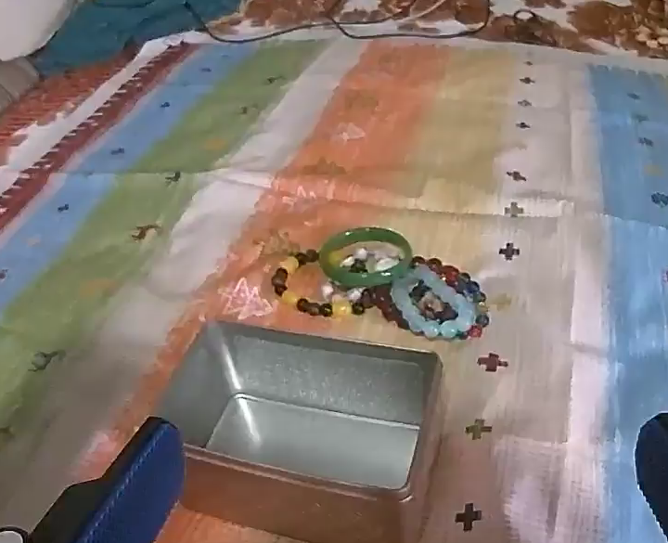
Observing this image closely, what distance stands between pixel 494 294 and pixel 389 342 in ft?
0.29

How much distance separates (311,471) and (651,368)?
9.25 inches

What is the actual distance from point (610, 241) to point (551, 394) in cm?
16.7

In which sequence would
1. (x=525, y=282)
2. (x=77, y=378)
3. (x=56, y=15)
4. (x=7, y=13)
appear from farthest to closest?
(x=56, y=15), (x=7, y=13), (x=525, y=282), (x=77, y=378)

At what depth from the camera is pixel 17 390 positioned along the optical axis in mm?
381

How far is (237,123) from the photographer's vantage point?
65.7 cm

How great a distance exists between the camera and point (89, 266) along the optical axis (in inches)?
19.20

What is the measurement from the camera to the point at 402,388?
12.46 inches

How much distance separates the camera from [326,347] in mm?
320

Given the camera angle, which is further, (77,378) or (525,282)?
(525,282)

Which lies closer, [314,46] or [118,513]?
[118,513]

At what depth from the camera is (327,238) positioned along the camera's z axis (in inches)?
19.04

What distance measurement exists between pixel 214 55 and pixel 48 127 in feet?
0.93

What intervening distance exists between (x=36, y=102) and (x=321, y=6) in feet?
1.71

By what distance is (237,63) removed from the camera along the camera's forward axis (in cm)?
80.6

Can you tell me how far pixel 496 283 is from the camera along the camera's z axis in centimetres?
41.9

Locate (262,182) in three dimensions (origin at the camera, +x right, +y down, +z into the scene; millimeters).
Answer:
(-72, -87, 554)

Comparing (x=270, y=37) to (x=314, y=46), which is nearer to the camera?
(x=314, y=46)

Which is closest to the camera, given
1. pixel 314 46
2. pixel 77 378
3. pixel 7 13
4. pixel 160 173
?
pixel 77 378

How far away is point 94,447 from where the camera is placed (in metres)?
0.33

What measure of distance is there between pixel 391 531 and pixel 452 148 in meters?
0.42

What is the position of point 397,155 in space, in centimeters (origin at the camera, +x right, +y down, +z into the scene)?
(6.3, -11.8, 56.9)

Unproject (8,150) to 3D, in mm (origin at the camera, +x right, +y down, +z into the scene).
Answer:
(-469, -167, 706)
